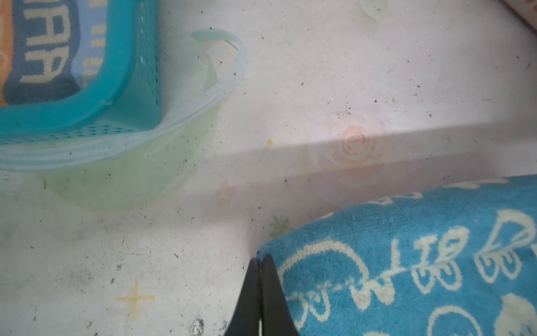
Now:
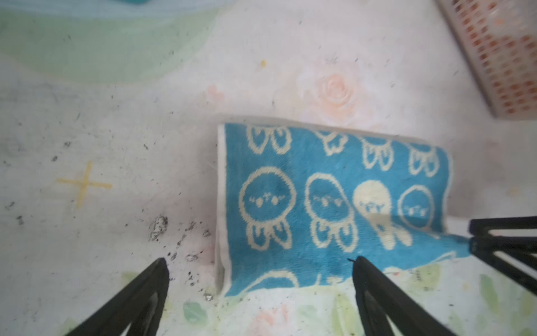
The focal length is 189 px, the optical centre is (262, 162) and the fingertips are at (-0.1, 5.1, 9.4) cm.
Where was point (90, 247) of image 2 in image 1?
out of view
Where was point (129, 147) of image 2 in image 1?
[163, 259]
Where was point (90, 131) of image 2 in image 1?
[133, 251]
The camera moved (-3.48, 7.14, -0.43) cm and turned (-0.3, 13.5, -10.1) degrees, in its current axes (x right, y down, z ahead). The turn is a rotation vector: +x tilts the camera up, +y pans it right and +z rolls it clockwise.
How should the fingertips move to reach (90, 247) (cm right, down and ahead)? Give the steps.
Match in image 1: out of view, so can't triangulate
Depth: about 13.3 cm
Right of the camera: about -12.1 cm
Down from the camera: about 5.7 cm
From the fingertips = (right, down, depth) - fingertips = (-12.1, 5.7, 13.3) - (-0.1, 5.1, 9.4) = (-12.0, 0.6, 3.9) cm
Would the fingertips close on that exact spot? no
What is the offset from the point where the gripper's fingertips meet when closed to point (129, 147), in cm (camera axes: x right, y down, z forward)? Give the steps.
Match in image 1: (163, 259)
Lens distortion: small, but non-square pixels can throw off triangulation
Depth: about 14.8 cm
Right of the camera: about -10.4 cm
Down from the camera: about -1.0 cm
From the fingertips = (right, down, depth) - fingertips = (-10.4, -1.0, 14.8) - (-0.1, 5.1, 9.4) = (-10.3, -6.1, 5.4) cm
Would the fingertips close on that exact spot? no
